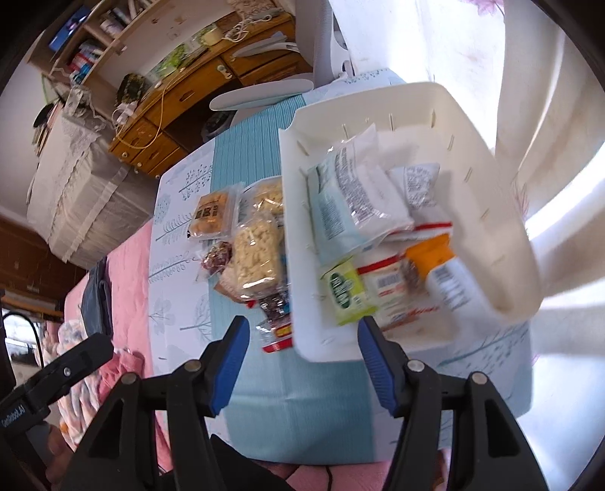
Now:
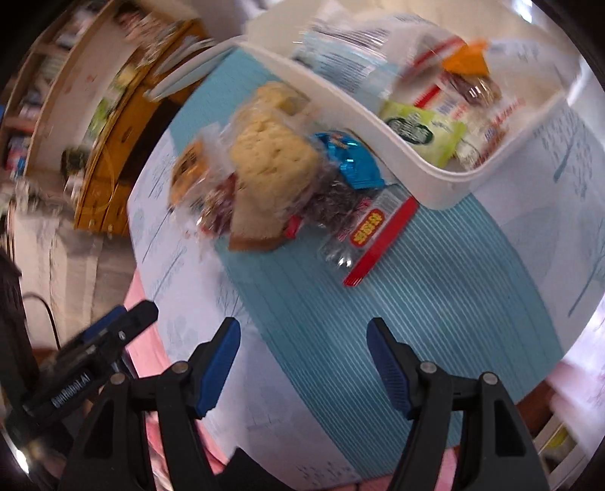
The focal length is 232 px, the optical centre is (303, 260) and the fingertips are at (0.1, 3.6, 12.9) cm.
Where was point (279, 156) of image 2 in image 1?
[256, 266]
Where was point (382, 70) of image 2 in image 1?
[353, 237]
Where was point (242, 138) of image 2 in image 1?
[245, 233]
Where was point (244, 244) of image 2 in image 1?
[224, 291]
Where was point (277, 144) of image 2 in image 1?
[260, 256]
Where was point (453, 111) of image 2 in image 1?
[386, 288]
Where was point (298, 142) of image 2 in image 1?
[270, 263]
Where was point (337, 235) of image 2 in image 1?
[269, 324]
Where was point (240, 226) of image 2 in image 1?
[225, 281]
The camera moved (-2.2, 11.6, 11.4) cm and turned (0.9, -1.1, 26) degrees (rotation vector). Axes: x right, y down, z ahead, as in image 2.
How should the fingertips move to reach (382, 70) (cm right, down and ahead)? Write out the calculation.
Match in image 1: (353, 237)
Lens distortion: too large to triangulate
Estimated depth ≈ 13.6 cm
Right of the camera ≈ 6.6 cm
Down from the camera ≈ -15.9 cm
Offset = (right, down, depth) − fingertips = (6.6, -15.9, 13.6) − (0.1, 3.6, 12.9) = (6.5, -19.5, 0.7) cm
Is that point where the fingertips would close? no
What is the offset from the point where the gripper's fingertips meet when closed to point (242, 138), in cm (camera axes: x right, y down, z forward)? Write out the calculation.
Match in image 1: (245, 233)
Lens distortion: too large to triangulate
Estimated depth ≈ 18.4 cm
Right of the camera ≈ -5.5 cm
Down from the camera ≈ -11.0 cm
Offset = (right, down, depth) − fingertips = (-5.5, -11.0, 18.4) − (0.1, 3.6, 12.9) = (-5.6, -14.6, 5.5) cm
Is that point where the fingertips would close? no
